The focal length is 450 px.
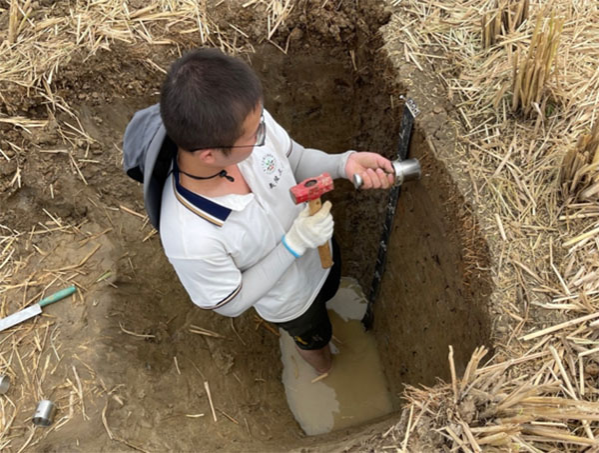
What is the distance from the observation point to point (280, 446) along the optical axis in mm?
2666

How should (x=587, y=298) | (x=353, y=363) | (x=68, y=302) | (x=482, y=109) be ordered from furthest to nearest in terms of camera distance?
(x=353, y=363) > (x=68, y=302) > (x=482, y=109) > (x=587, y=298)

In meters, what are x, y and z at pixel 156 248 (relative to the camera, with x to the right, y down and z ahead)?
(-0.97, 0.15, 3.05)

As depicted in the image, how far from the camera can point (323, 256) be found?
2.36m

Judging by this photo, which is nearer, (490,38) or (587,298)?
(587,298)

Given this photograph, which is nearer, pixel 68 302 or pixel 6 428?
pixel 6 428

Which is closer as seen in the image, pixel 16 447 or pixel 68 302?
pixel 16 447

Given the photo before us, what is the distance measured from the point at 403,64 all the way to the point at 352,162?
2.02 ft

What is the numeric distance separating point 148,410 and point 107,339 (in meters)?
0.46

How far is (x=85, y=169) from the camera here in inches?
116

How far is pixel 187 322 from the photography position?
3.02 metres

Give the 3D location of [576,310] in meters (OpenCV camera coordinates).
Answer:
(1.05, 0.32, 1.71)

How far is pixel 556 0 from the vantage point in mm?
2400

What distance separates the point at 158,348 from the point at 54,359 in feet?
1.84

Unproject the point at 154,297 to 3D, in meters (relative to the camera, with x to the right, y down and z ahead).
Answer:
(-0.95, 0.46, 2.95)

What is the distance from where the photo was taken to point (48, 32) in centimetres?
284

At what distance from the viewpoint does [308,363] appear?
3596 millimetres

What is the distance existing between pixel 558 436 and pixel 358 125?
2.25 m

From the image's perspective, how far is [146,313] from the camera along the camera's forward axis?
9.27 ft

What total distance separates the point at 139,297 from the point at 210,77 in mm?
1873

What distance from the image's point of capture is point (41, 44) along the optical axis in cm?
280

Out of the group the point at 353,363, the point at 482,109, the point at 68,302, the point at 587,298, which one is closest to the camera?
the point at 587,298

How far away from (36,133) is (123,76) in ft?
2.09
